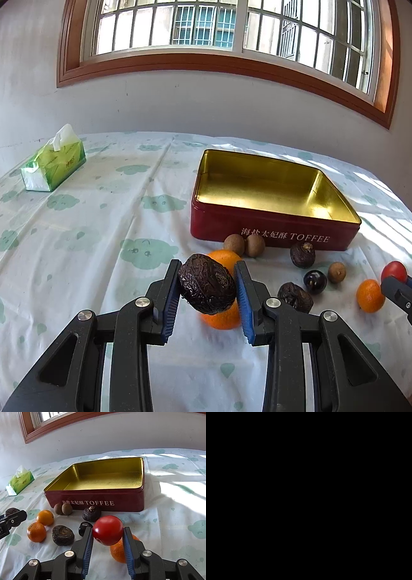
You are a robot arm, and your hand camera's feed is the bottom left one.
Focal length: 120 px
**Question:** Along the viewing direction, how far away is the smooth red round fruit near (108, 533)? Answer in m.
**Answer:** That's 0.106 m.

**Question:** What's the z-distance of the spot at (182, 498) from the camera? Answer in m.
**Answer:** Somewhere near 0.221 m.

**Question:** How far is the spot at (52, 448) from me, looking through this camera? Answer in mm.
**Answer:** Estimated at 825 mm.

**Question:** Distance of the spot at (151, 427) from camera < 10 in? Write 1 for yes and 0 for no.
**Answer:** 0

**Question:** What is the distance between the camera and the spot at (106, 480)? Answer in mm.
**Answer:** Maybe 358 mm.

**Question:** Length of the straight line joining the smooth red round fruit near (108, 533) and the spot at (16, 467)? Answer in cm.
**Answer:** I'd say 137.6 cm.

